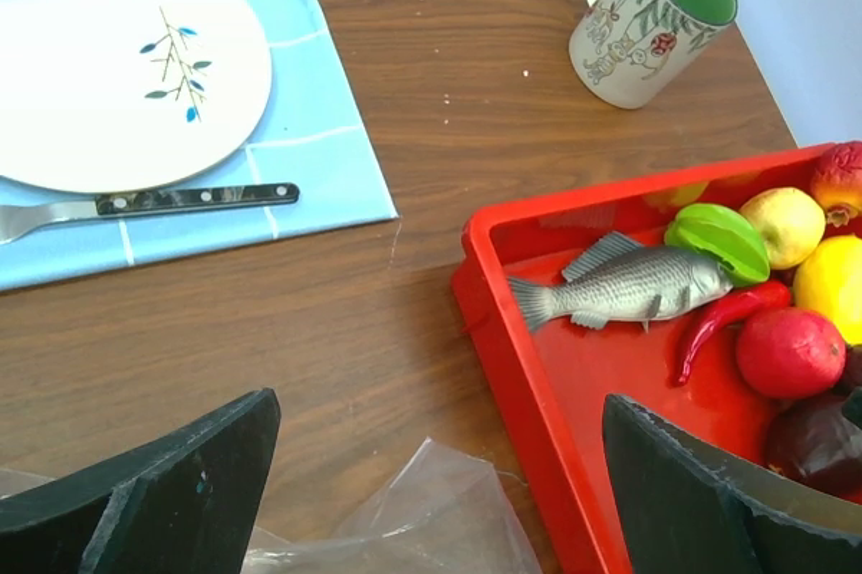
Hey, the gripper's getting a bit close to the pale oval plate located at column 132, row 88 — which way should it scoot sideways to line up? left
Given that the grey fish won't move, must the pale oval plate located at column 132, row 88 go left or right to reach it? right
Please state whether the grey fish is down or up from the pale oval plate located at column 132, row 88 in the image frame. down
